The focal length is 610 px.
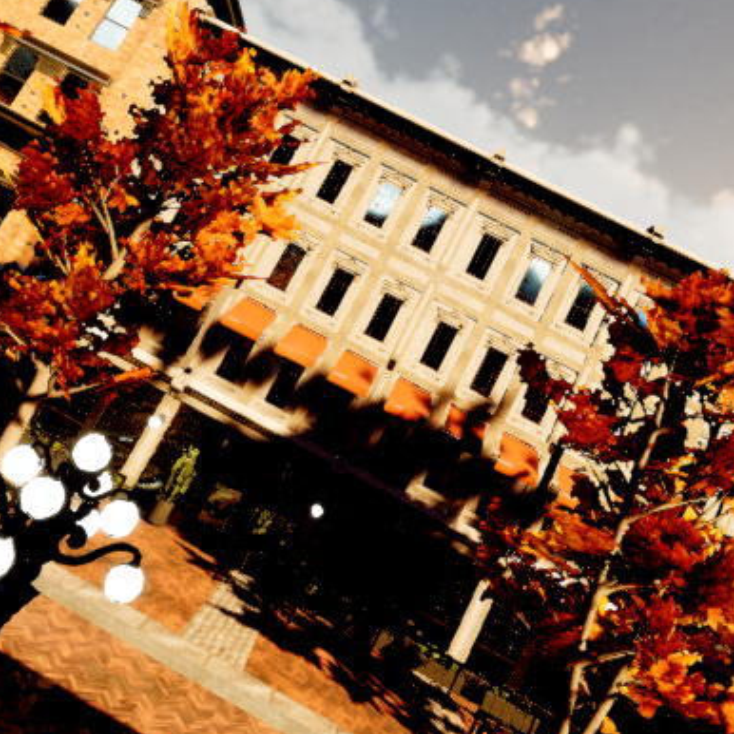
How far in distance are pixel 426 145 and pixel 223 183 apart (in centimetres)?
852

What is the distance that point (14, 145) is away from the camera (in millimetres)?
17388

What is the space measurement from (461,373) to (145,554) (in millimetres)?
9300

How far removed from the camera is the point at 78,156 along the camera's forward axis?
1159 cm

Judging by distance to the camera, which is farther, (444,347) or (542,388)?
(444,347)

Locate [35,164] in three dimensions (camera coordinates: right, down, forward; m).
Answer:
(-5.41, -3.33, 9.59)

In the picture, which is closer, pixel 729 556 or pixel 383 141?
pixel 729 556

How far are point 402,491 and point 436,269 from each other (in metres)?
6.37

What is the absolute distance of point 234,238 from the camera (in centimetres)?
1247

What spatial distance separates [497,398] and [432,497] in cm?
332

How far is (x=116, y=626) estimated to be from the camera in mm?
10155

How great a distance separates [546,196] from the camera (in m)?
17.6

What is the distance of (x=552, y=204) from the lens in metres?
17.7

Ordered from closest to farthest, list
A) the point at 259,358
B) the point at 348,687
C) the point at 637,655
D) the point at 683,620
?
the point at 637,655
the point at 683,620
the point at 348,687
the point at 259,358

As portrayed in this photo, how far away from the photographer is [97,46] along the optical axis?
17.7 metres

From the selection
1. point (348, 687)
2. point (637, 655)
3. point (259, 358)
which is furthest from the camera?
point (259, 358)

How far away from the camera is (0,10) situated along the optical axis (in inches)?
688

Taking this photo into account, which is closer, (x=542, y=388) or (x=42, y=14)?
(x=542, y=388)

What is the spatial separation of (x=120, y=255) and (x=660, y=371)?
47.9ft

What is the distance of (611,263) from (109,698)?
16.1 meters

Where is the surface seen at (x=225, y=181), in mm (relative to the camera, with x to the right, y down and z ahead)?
(-2697, -3564, 11301)

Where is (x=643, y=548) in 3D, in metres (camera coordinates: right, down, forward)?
(4.31, 2.79, 9.84)

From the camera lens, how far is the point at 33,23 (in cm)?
1771
